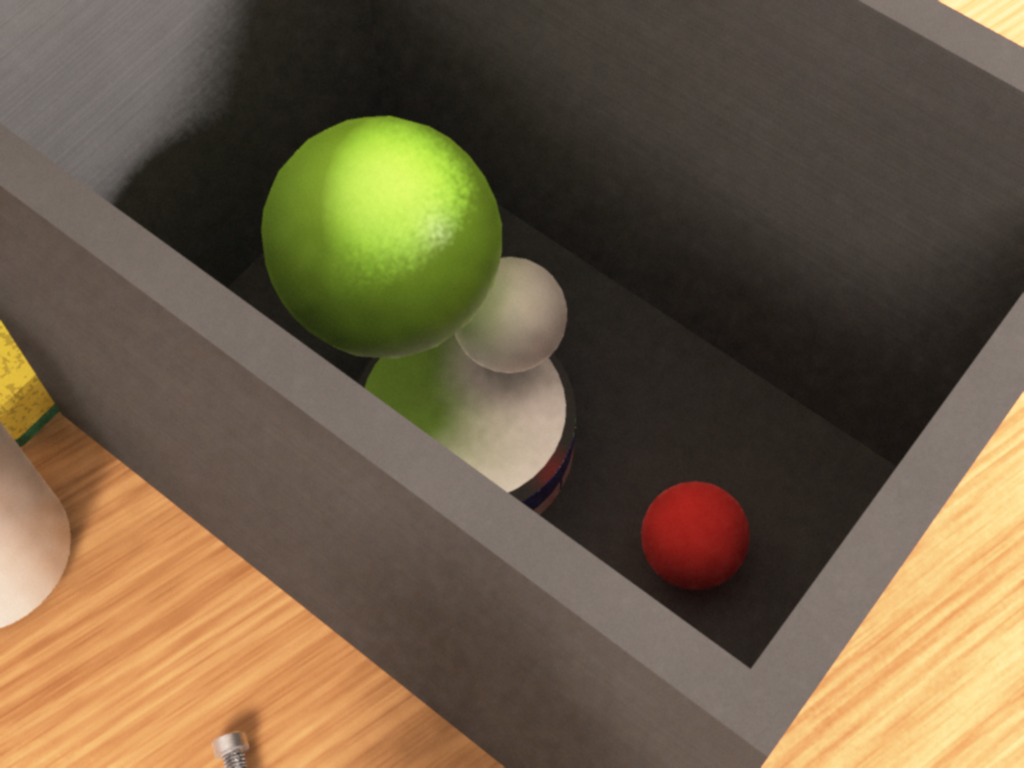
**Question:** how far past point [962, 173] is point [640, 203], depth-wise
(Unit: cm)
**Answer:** 12.8

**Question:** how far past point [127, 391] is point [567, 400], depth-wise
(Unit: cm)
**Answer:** 8.5

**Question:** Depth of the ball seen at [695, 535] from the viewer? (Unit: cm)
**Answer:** 51.3

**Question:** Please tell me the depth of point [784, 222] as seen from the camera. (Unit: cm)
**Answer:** 49.4

